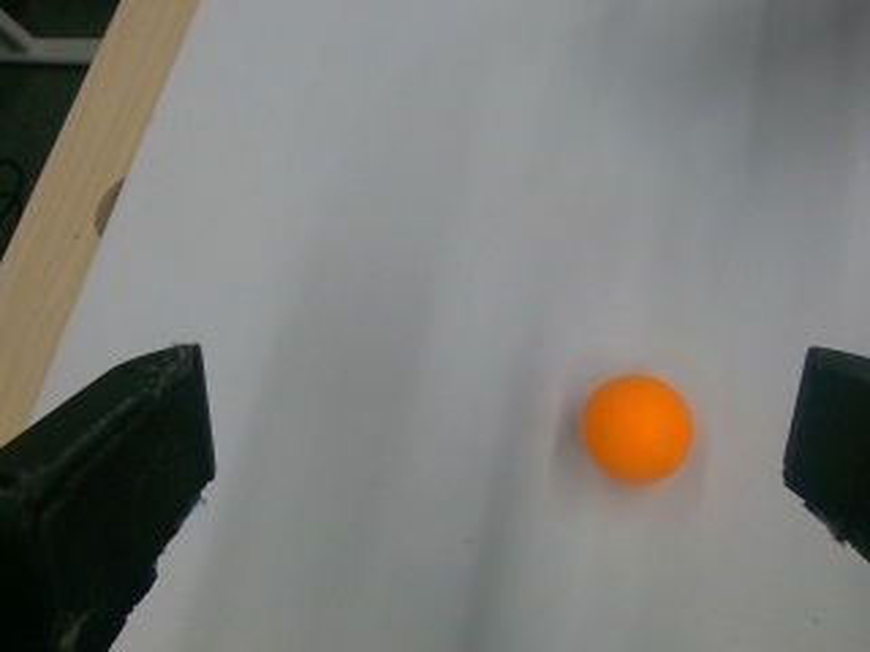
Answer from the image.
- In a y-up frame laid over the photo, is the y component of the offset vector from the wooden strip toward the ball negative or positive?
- Negative
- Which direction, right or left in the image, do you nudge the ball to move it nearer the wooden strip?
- Left
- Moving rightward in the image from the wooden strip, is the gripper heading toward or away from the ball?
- Toward
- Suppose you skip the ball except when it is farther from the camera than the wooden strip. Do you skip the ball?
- Yes
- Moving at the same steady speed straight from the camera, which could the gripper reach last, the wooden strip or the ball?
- The wooden strip
